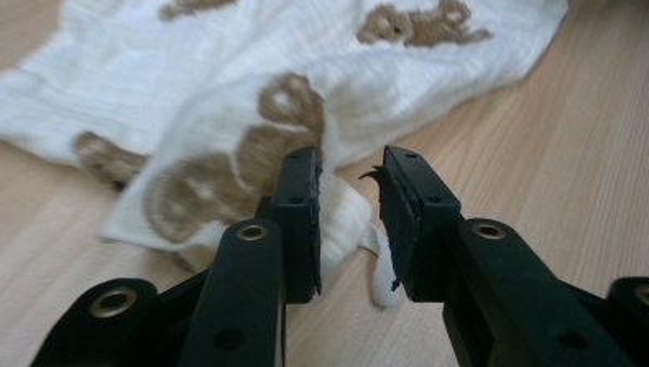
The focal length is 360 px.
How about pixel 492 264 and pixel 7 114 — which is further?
pixel 7 114

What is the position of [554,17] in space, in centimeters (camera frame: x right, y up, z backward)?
(16.0, 11.5, -24.5)

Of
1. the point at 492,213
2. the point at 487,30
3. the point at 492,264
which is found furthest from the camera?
the point at 487,30

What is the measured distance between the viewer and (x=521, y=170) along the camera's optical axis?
178 millimetres

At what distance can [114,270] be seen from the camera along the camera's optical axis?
128mm

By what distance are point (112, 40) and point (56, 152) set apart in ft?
0.244

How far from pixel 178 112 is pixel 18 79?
0.214 feet

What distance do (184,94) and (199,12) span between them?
0.193 feet

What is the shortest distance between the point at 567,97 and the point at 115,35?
251mm

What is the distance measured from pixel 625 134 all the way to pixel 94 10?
298 millimetres

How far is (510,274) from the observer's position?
6.0cm

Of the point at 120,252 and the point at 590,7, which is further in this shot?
the point at 590,7

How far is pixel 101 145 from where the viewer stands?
131 millimetres

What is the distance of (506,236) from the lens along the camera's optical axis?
71 mm

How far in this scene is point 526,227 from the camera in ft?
0.534

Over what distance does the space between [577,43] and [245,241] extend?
270 mm

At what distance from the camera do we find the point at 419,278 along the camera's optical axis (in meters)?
0.081

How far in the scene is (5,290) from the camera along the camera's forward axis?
0.120 metres

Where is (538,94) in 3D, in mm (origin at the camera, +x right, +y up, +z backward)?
(124, 52, -206)

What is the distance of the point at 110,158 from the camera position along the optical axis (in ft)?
0.424

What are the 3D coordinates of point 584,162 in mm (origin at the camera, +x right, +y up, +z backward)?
(138, 11, -187)

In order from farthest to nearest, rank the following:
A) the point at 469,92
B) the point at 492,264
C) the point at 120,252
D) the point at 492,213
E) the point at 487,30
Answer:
the point at 487,30
the point at 469,92
the point at 492,213
the point at 120,252
the point at 492,264
